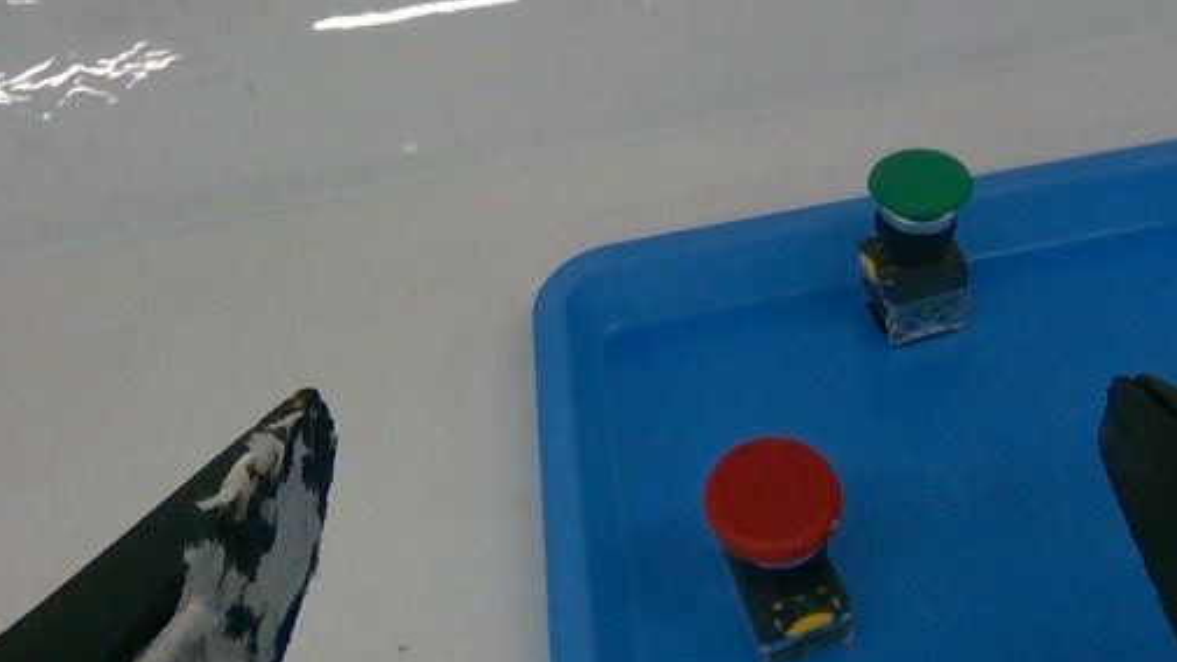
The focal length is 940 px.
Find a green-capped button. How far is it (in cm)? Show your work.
Position in the image: (919, 185)
Edges: (868, 185), (973, 185)
Span in the image = 973 - 868 = 105 px
Actual span ~ 3.9 cm
Depth = focal length * actual span / span in the image = 940 * 3.9 / 105 = 34.9 cm
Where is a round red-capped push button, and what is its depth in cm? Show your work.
Position in the image: (774, 499)
Edges: (705, 501), (842, 501)
Span in the image = 842 - 705 = 137 px
Actual span ~ 3.8 cm
Depth = focal length * actual span / span in the image = 940 * 3.8 / 137 = 26.1 cm
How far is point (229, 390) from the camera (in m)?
0.432
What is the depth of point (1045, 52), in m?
0.561
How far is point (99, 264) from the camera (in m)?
0.520
